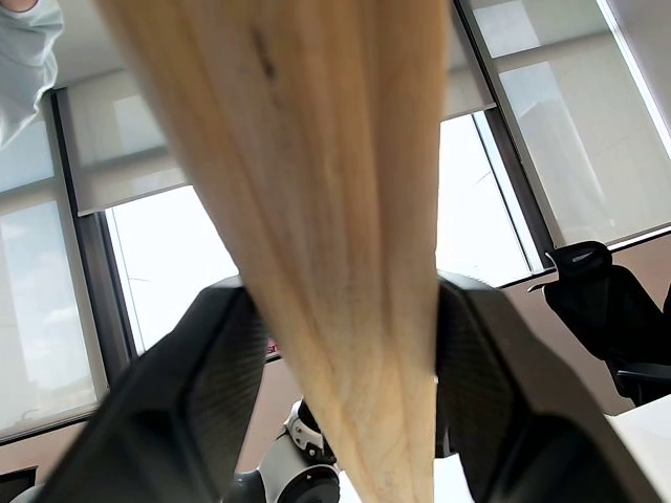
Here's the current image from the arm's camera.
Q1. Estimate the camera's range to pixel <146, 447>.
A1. 5.2 centimeters

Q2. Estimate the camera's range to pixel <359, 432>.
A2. 9.6 centimeters

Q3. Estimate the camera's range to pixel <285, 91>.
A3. 5.3 centimeters

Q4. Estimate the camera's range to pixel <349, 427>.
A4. 9.5 centimeters

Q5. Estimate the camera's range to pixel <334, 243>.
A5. 6.5 centimeters

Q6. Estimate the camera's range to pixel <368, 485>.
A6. 11.1 centimeters

